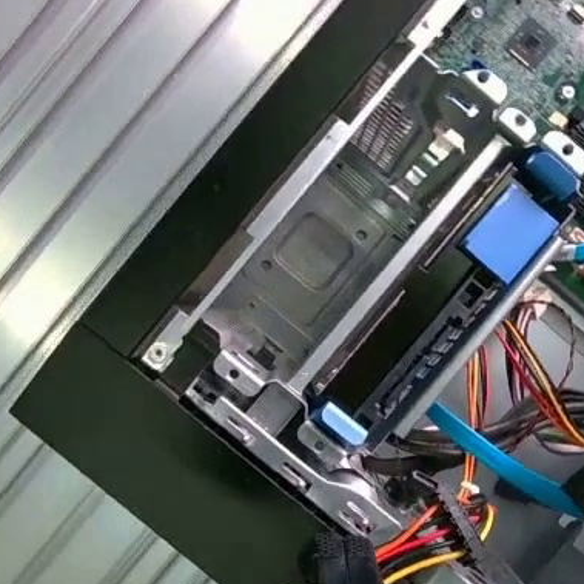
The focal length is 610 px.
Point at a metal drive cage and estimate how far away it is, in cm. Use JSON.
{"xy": [318, 259], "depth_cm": 35.2}
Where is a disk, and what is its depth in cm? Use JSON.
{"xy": [433, 355], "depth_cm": 20.5}
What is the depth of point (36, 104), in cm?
34.9
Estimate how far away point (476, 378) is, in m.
0.284
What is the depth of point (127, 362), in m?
0.181
